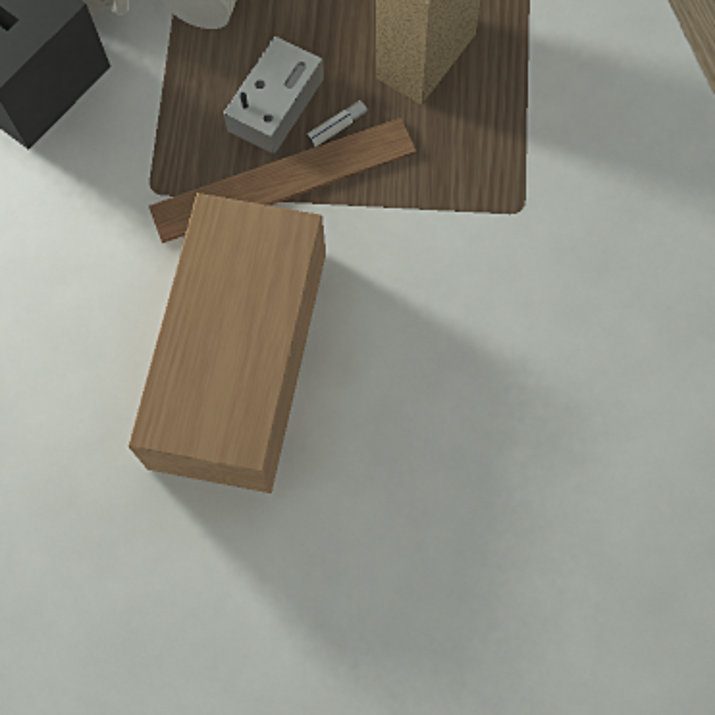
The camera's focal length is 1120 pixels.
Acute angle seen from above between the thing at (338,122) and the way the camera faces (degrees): 56
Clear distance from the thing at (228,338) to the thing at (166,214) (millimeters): 4
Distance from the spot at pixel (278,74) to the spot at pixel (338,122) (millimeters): 51
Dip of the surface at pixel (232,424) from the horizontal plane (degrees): 0
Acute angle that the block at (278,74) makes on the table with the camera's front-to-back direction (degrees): 32
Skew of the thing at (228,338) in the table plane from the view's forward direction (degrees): 14
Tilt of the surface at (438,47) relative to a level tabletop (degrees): 90
